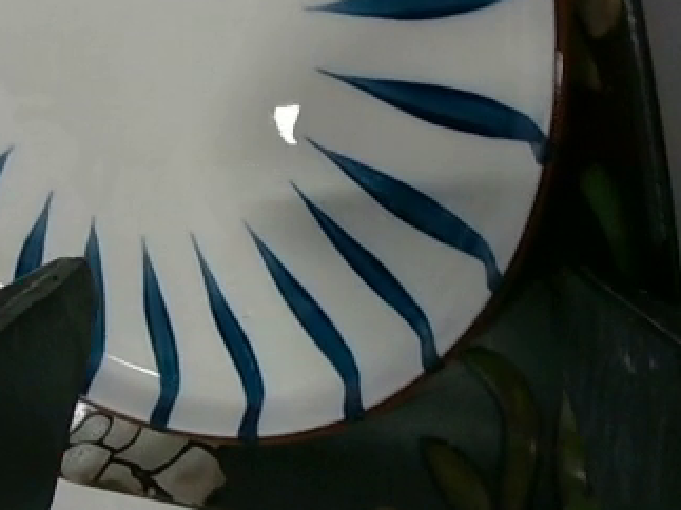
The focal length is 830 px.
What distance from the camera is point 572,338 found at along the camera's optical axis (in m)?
0.144

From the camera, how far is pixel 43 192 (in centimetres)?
21.0

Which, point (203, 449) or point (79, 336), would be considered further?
point (203, 449)

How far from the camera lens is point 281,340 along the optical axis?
0.192 m

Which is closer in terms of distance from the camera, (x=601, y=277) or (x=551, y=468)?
(x=601, y=277)

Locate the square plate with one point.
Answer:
(580, 441)

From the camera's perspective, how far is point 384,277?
0.170 meters

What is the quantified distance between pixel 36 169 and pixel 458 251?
0.371 feet

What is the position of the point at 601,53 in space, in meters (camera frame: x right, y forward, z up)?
(0.040, 0.126, 0.031)

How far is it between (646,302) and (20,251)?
0.165 m

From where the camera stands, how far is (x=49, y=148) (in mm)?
203

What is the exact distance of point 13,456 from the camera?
0.380 ft

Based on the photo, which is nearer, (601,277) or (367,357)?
(601,277)

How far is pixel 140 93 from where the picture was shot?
18.6 cm

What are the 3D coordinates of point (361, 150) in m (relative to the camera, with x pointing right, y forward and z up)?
(0.004, 0.162, 0.021)

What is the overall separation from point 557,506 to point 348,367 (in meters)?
0.050

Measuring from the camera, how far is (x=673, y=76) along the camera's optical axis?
0.142 metres

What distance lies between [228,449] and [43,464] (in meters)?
0.092
